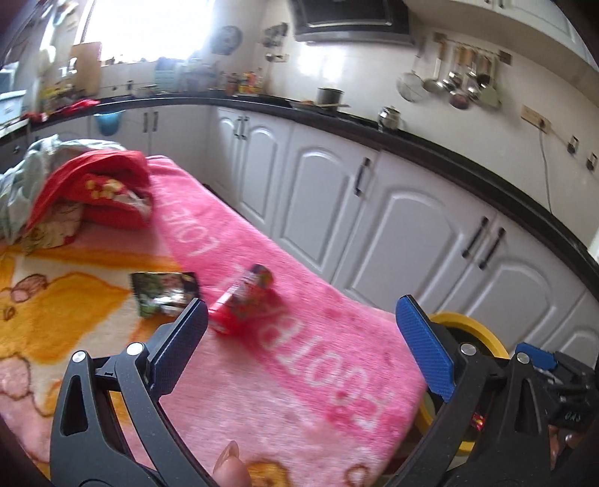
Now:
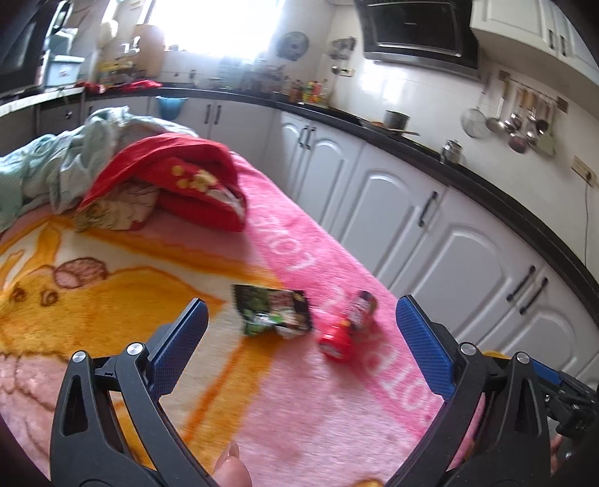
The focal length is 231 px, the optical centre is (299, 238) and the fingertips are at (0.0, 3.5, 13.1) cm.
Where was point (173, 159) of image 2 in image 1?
[87, 175]
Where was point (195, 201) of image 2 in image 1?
[109, 208]
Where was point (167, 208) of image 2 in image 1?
[92, 220]
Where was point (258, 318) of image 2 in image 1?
[151, 300]
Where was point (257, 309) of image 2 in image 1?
[151, 293]
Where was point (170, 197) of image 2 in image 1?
[92, 210]
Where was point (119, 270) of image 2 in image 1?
[55, 279]
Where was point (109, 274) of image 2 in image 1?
[48, 284]
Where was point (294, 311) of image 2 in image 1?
[183, 291]
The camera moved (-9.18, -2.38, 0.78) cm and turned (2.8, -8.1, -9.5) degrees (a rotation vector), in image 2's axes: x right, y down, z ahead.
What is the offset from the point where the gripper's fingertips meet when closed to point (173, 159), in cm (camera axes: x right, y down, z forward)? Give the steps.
In image 1: (87, 175)
Lens distortion: too large to triangulate
Depth by eye ≈ 25.3 cm
Right of the camera ≈ -16.3 cm
Down from the camera ≈ -10.3 cm
From the fingertips = (right, down, depth) − fingertips = (-16.3, -10.3, 25.3) − (0.0, 3.5, 13.1) = (-16.3, -13.8, 12.2) cm
If I closed now, would that point be between the fingertips? no
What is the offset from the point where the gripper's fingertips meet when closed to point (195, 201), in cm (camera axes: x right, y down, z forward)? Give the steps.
In image 1: (109, 208)
Lens distortion: too large to triangulate
Depth by eye ≈ 27.9 cm
Right of the camera ≈ -13.6 cm
Down from the camera ≈ -4.9 cm
From the fingertips = (right, down, depth) − fingertips = (-13.6, -4.9, 27.9) − (0.0, 3.5, 13.1) = (-13.6, -8.4, 14.8) cm
If I closed now, would that point be between the fingertips? no
